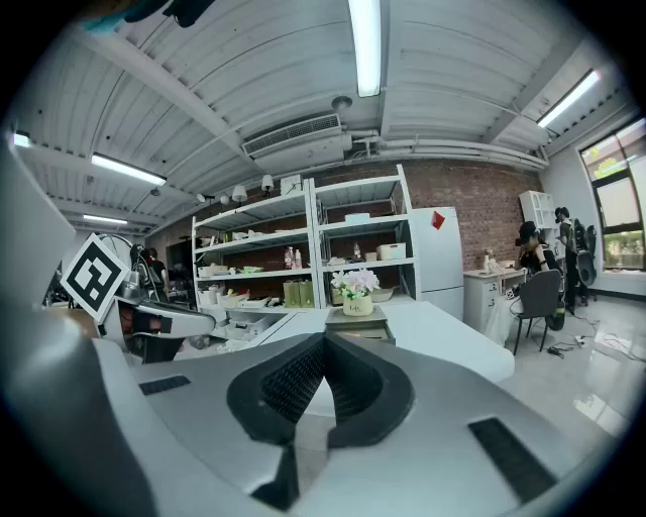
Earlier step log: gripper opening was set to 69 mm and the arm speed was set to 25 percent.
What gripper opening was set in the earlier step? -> The gripper opening was set to 69 mm.
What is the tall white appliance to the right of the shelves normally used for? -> It is a refrigerator, normally used for keeping food and drinks cold.
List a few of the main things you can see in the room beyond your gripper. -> Shelves, flowers, fridge, chair, window, ceiling lights
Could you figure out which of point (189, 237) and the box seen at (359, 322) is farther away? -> point (189, 237)
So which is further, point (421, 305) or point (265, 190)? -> point (265, 190)
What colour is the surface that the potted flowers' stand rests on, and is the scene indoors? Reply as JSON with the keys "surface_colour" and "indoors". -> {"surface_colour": "white", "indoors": true}
